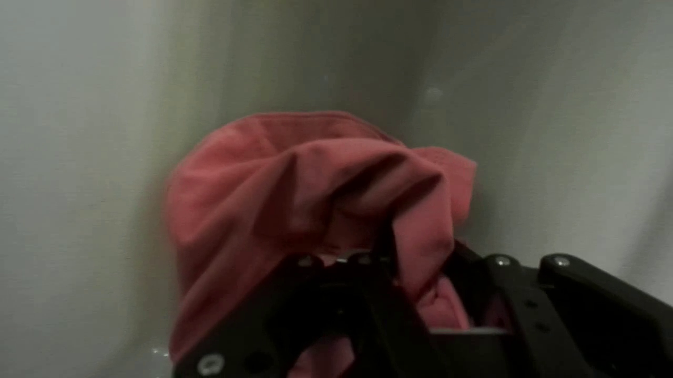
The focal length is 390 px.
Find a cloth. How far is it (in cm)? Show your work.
Pixel: (291, 182)
Opposite edges: (172, 239), (452, 228)
Apparent span = √((452 - 172)² + (239 - 228)²) = 280 px
True span ≈ 11.2 cm
Distance from the camera = focal length × true span / apparent span = 390 × 11.2 / 280 = 15.6 cm
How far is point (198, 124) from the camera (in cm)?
16.9
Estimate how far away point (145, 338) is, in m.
0.188
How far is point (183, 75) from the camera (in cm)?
16.2
